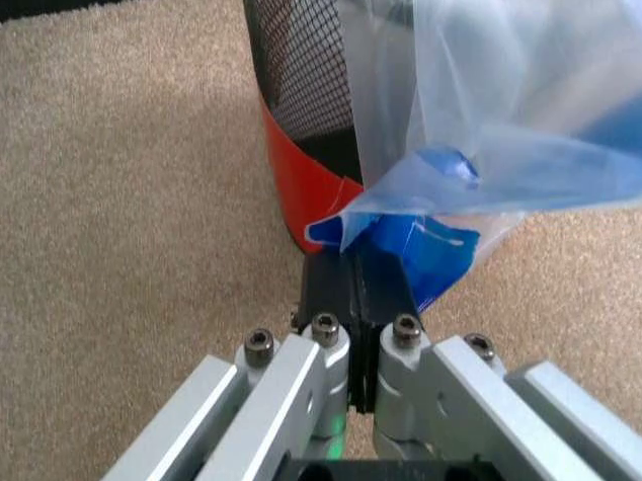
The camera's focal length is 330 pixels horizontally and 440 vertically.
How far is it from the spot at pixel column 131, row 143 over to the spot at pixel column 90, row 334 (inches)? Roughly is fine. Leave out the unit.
6
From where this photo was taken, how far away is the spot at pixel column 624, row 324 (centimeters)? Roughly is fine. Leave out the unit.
35
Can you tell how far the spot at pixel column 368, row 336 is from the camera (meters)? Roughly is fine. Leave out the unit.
0.10
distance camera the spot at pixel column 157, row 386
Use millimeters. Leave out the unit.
299
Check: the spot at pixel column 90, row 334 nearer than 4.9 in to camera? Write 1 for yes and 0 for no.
0
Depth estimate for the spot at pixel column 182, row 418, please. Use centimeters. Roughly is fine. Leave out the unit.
6
